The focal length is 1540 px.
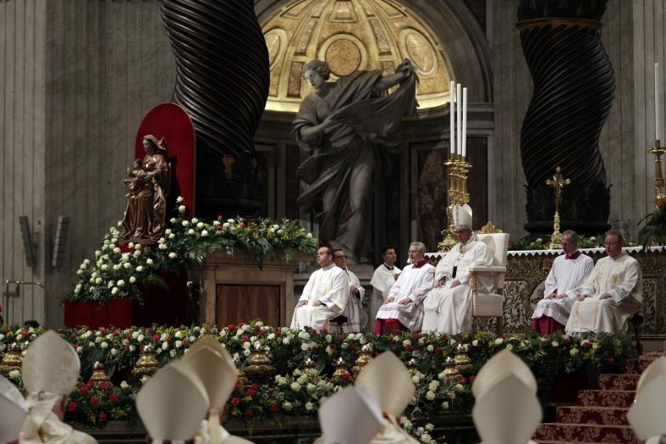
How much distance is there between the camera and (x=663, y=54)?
2037 cm

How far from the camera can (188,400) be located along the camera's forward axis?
597 centimetres

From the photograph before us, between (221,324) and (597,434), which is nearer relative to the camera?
(597,434)

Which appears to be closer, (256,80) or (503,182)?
(256,80)

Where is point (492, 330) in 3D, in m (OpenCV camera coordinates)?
(1.49, 1.02, 14.47)

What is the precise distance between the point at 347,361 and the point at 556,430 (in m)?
1.61

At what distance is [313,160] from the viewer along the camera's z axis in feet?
68.4

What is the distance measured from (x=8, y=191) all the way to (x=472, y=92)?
6.31 metres

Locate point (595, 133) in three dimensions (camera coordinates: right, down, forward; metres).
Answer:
(2.69, -0.91, 15.84)

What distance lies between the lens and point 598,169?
1605 cm

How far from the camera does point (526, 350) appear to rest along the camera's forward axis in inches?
447

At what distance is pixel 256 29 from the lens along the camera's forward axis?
1254 centimetres

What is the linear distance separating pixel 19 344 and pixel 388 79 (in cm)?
1026

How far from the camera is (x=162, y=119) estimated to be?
12.5 m

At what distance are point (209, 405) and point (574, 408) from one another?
16.3ft

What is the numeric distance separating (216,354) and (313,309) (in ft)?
23.7

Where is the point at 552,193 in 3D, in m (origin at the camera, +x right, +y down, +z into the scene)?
(2.24, -0.29, 15.79)

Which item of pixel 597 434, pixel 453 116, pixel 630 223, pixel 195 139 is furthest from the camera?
pixel 630 223

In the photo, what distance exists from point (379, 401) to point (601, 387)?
15.3ft

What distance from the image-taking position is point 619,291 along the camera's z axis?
1239cm

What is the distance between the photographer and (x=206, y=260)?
40.1ft

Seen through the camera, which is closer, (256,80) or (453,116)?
(256,80)

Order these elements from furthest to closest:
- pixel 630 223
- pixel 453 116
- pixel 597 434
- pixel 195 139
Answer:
pixel 630 223 → pixel 453 116 → pixel 195 139 → pixel 597 434
